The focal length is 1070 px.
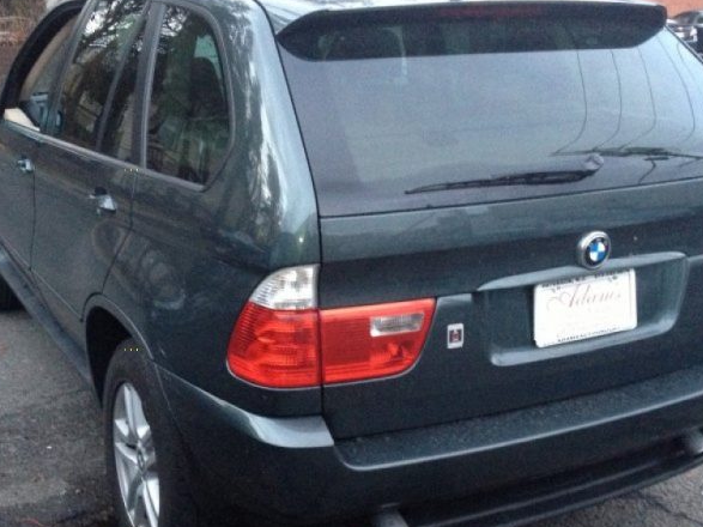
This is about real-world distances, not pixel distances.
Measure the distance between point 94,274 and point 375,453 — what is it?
1.28 metres

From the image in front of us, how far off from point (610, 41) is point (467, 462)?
143cm

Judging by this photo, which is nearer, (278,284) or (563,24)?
(278,284)

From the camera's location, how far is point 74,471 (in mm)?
4011

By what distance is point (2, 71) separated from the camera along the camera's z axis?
16750mm

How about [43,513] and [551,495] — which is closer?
[551,495]

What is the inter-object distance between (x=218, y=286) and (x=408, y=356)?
20.4 inches

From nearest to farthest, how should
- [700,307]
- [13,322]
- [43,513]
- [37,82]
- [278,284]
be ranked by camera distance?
[278,284], [700,307], [43,513], [37,82], [13,322]

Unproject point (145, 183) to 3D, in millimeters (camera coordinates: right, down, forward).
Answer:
(-606, -234, 3151)

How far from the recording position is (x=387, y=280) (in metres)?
2.65

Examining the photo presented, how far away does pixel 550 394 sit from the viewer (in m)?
2.93

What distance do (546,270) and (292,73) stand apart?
0.85 meters

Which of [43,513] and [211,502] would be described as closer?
[211,502]

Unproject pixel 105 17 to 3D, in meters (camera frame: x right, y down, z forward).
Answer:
(-0.91, -0.91, 3.98)

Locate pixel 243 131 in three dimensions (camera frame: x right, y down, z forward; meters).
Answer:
(-0.28, -0.34, 2.76)

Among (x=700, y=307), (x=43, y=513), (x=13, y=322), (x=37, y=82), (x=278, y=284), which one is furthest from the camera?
(x=13, y=322)

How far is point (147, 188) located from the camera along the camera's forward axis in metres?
3.12

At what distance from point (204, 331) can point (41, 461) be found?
1.66m

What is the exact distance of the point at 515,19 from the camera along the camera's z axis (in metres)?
3.09

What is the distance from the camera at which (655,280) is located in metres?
3.02

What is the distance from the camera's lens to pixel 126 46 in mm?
3676

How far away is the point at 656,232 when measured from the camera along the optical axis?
299 cm

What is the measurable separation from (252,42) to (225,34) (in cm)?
15
